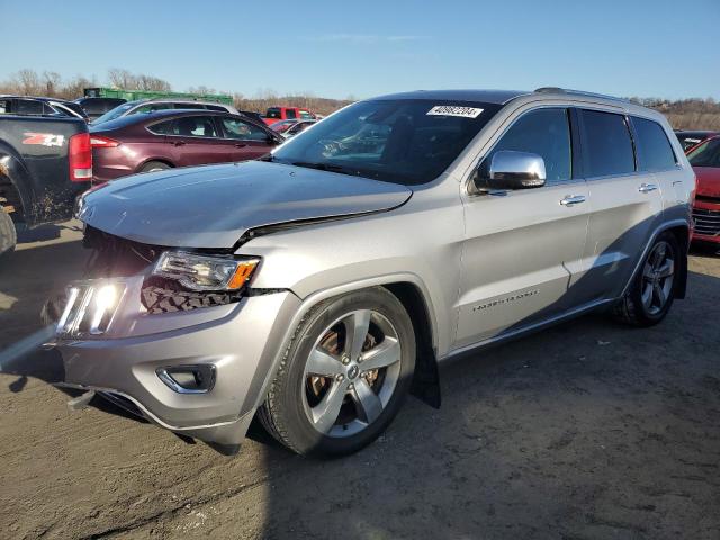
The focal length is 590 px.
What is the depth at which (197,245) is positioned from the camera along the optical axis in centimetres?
238

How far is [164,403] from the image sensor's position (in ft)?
7.77

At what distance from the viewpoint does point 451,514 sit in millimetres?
2570

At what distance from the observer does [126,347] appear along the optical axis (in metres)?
2.32

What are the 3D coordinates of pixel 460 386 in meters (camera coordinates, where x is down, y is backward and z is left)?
(0.74, -3.80, -0.64)

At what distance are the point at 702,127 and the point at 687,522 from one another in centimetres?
4100

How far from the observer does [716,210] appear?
812 centimetres

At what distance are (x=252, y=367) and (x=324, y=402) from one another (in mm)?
554

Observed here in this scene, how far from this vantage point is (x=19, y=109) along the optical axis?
51.3 feet

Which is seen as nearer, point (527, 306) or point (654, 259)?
point (527, 306)

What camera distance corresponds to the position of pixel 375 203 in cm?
284

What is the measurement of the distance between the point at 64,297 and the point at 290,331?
1087 millimetres

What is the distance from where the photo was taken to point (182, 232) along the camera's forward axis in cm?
243

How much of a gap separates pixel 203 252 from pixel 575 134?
2782 millimetres

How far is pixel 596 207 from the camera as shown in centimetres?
399

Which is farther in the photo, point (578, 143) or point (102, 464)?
point (578, 143)

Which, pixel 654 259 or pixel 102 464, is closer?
pixel 102 464

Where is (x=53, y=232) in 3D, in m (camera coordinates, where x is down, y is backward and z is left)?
(-0.49, -7.72, 3.98)

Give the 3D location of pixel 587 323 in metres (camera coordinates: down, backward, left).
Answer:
(0.46, -5.14, -1.97)

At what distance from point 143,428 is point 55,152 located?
359 cm

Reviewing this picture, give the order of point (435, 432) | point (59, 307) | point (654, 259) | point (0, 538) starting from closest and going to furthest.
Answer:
1. point (0, 538)
2. point (59, 307)
3. point (435, 432)
4. point (654, 259)

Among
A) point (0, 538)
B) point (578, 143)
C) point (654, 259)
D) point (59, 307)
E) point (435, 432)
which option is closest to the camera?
point (0, 538)

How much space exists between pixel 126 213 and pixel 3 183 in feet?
11.7
